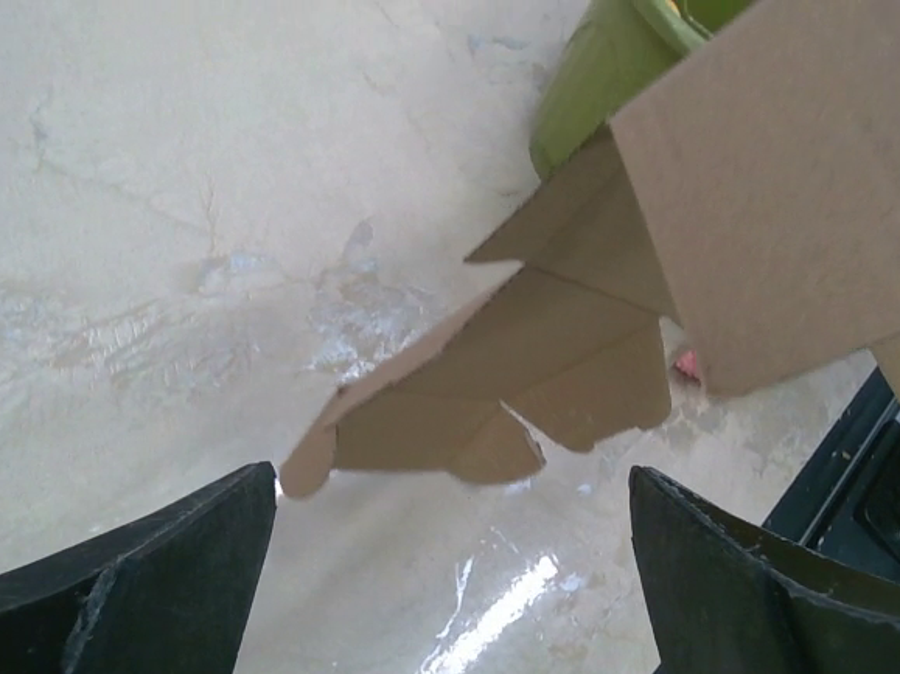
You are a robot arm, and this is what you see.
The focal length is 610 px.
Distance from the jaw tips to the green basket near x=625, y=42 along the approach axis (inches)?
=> 12.6
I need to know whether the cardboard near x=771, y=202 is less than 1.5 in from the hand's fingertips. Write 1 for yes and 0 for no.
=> 0
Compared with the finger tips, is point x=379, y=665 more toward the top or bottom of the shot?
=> bottom
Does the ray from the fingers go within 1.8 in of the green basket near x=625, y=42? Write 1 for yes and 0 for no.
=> 0
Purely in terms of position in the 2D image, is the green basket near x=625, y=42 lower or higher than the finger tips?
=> higher
